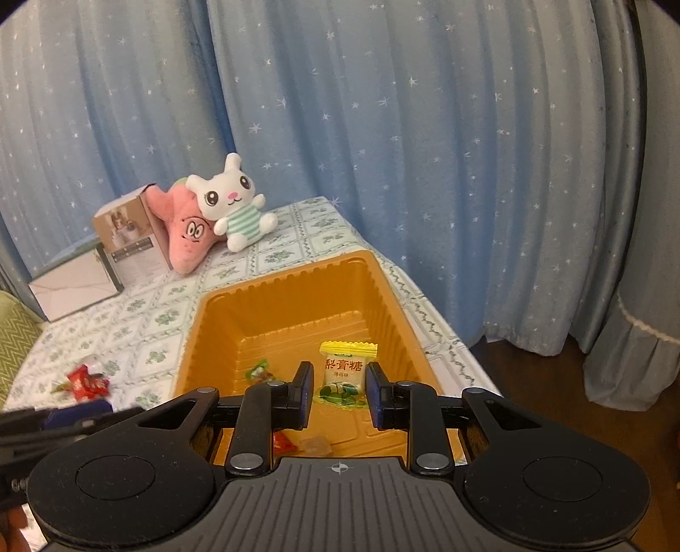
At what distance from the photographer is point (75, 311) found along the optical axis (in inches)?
22.33

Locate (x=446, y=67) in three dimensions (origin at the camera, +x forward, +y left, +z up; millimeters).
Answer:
(597, -261, 552)

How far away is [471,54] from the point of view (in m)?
0.581

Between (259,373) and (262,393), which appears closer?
(262,393)

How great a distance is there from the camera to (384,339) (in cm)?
29.2

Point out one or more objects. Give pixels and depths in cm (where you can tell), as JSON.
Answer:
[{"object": "tray", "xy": [298, 272], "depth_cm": 36.7}, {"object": "green candy", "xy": [259, 374]}, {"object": "red candy", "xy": [283, 444], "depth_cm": 24.0}, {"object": "yellow candy packet", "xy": [345, 374]}]

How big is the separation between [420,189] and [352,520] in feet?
2.800

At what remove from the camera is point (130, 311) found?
51.1 centimetres

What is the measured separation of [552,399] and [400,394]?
1179 millimetres

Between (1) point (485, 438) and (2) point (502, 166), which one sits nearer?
(1) point (485, 438)

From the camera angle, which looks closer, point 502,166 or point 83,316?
point 83,316

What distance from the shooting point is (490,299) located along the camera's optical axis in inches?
42.21

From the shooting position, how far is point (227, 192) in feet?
1.808

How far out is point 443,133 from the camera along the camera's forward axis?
2.289ft

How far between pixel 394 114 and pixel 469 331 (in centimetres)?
81.1

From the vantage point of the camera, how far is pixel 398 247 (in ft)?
3.049

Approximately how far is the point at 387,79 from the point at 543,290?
83.7cm

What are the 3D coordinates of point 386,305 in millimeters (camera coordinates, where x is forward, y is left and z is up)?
(283, -43, -10)
